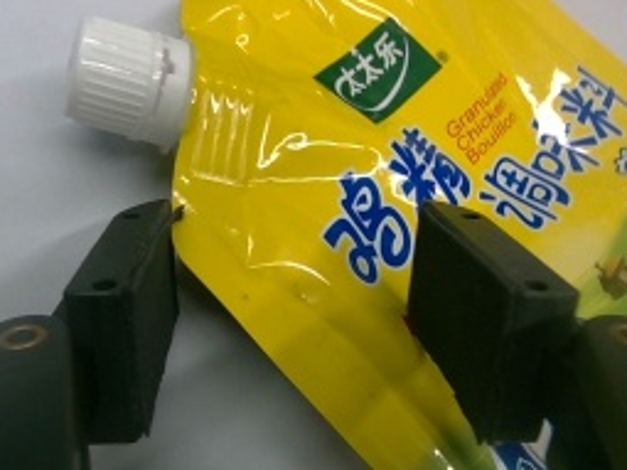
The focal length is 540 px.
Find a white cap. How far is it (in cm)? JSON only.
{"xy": [129, 65], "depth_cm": 9.8}
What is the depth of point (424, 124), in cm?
11.8
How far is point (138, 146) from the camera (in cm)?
11.5
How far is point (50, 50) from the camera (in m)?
0.117
